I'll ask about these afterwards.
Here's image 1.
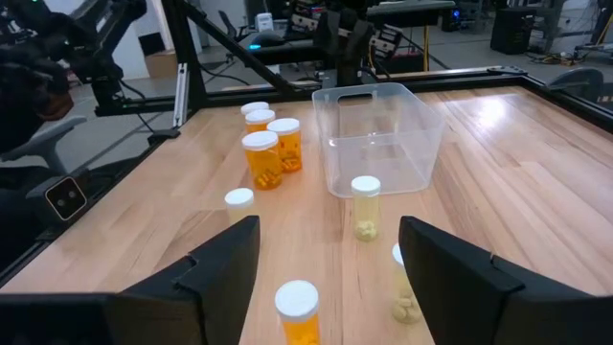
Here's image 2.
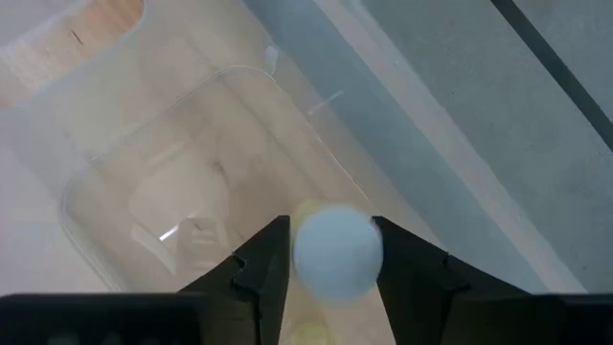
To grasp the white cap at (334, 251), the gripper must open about 2.6cm.
